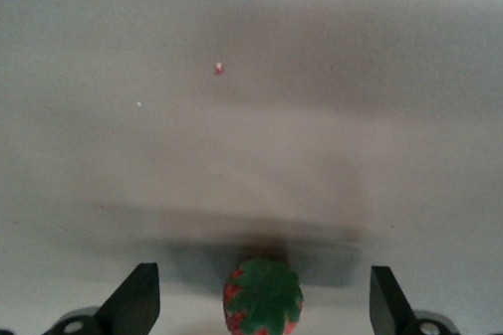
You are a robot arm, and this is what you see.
Determine whether the small red strawberry is within 0.6 in of the end-effector fingertips. No.
